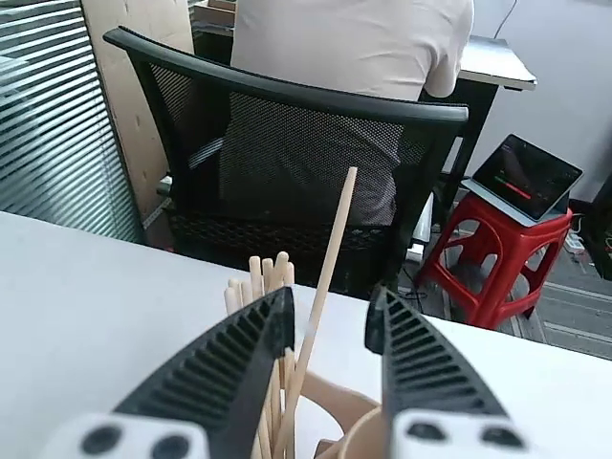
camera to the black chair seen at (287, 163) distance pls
Approximately 69.0 cm.
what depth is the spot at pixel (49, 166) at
I'd estimate 98.1 cm.
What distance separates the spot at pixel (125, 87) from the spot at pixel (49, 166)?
approx 28.2 cm
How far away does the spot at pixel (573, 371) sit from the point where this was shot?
The spot at pixel (573, 371) sits about 45.8 cm away.
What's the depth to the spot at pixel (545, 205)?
Estimated at 122.7 cm.
